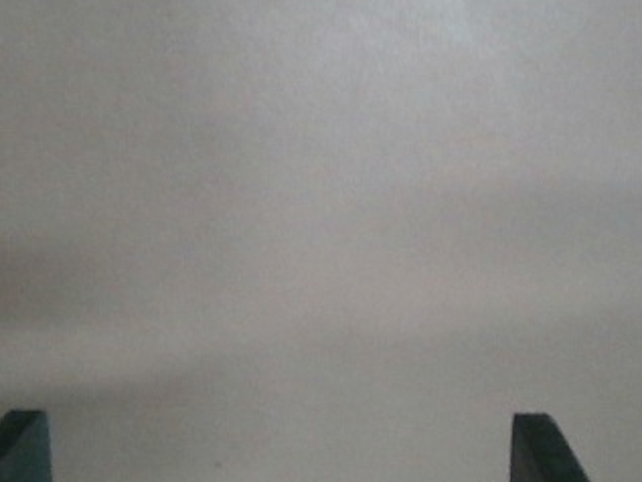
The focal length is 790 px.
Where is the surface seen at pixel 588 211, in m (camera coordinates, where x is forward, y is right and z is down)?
(0.341, 0.117, -0.013)

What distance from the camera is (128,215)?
11.91 inches

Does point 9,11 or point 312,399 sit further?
point 312,399

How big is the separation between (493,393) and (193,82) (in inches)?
7.15

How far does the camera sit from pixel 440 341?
1.098 feet

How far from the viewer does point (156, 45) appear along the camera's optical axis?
0.30 m

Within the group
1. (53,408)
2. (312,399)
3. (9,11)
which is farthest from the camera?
(312,399)

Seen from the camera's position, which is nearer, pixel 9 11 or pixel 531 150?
pixel 9 11

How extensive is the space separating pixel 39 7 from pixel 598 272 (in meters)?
0.26

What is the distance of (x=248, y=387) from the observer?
1.052 feet

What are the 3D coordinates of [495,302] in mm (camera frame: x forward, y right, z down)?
(337, 74, 26)

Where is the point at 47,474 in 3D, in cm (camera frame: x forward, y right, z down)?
(15.9, -5.3, 4.5)

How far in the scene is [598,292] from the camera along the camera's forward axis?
0.35 m

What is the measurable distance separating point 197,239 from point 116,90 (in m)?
0.07

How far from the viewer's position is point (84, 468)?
12.26 inches

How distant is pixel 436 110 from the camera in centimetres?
32.2

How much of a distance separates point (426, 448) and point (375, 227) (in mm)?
96

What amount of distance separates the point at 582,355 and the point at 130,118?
217 millimetres

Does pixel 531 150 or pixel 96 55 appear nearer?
pixel 96 55

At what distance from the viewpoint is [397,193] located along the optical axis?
0.32m

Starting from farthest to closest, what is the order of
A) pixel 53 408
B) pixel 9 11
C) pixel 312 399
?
pixel 312 399 → pixel 53 408 → pixel 9 11

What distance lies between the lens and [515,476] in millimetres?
155

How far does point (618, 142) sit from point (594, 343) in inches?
3.50
